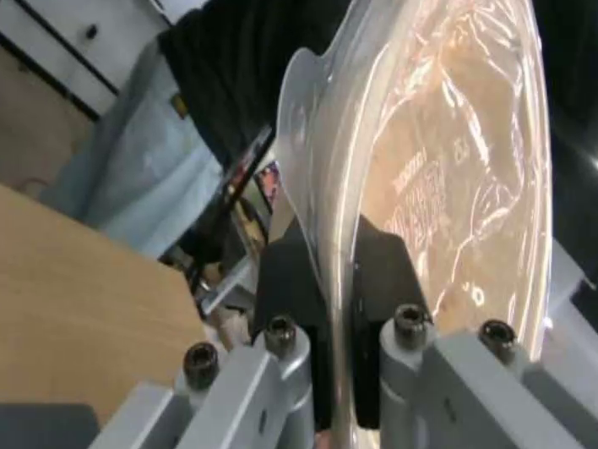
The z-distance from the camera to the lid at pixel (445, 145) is 192 mm.
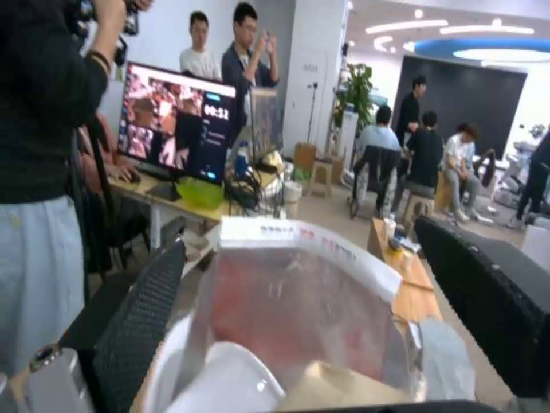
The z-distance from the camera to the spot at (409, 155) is 3390 mm.
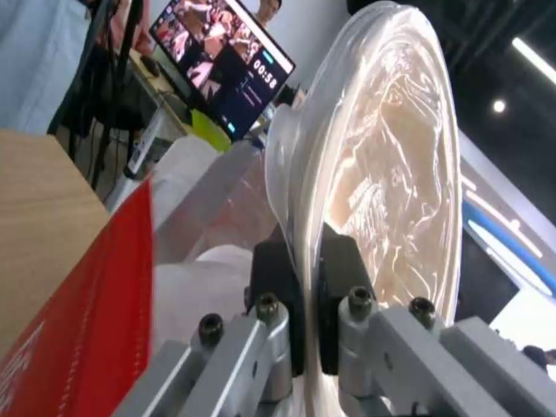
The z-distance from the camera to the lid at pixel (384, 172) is 186 mm.
